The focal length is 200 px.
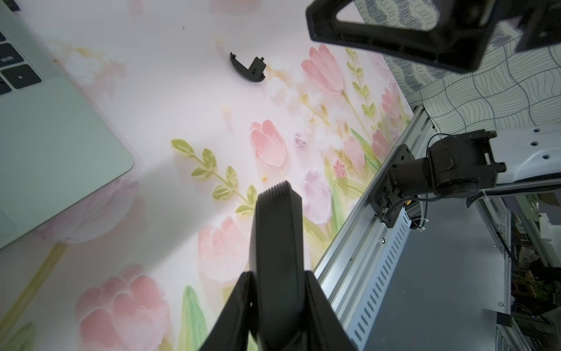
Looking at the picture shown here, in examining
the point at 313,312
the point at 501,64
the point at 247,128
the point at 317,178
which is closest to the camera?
the point at 313,312

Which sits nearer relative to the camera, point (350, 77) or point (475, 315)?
point (350, 77)

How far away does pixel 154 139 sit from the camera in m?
0.208

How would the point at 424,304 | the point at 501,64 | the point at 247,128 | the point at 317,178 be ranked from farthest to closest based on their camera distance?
1. the point at 501,64
2. the point at 424,304
3. the point at 317,178
4. the point at 247,128

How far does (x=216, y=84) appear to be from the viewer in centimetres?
25.9

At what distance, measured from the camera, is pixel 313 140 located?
0.328 metres

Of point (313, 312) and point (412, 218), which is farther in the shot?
point (412, 218)

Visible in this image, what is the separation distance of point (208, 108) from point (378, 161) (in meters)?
0.348

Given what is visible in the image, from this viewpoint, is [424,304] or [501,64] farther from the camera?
[501,64]

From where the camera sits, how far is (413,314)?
0.351 m

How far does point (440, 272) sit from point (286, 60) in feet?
1.703

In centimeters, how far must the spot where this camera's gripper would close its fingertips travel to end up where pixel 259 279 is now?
2.5

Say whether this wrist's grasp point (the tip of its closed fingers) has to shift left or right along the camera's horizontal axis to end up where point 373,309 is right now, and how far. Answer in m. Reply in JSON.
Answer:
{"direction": "right", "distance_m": 0.152}

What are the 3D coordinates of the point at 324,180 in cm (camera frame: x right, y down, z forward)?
(7.8, 1.5, 32.1)

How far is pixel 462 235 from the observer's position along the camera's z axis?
1.724 ft

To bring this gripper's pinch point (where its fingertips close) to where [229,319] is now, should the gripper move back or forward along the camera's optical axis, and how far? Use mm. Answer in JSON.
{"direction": "back", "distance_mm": 32}

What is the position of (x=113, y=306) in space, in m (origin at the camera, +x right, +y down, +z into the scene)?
(-0.138, 0.107, 0.165)

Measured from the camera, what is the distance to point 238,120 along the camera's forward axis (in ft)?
0.867

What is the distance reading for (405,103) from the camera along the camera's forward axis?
542 millimetres

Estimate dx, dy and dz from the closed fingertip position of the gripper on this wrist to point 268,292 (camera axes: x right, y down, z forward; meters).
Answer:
(-0.003, -0.010, -0.024)

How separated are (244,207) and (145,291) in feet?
0.389

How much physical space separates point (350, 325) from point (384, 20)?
68.8 centimetres

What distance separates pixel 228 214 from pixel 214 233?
24 mm

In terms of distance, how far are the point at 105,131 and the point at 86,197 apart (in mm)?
57

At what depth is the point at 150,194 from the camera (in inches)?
7.70

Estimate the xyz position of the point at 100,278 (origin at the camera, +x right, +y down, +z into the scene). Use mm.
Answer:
(-148, 85, 165)

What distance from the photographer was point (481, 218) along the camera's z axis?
62.2 centimetres
